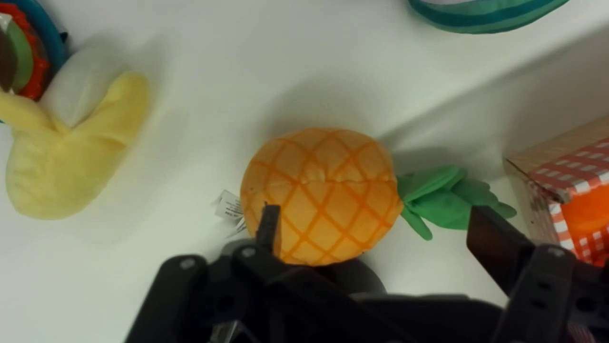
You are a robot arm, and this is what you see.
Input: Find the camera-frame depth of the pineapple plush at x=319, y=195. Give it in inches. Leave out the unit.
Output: 8
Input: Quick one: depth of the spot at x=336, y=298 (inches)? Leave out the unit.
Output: 3
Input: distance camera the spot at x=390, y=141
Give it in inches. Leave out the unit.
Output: 10
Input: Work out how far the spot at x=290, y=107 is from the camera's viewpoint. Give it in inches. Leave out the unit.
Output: 10
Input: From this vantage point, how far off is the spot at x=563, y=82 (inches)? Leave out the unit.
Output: 9
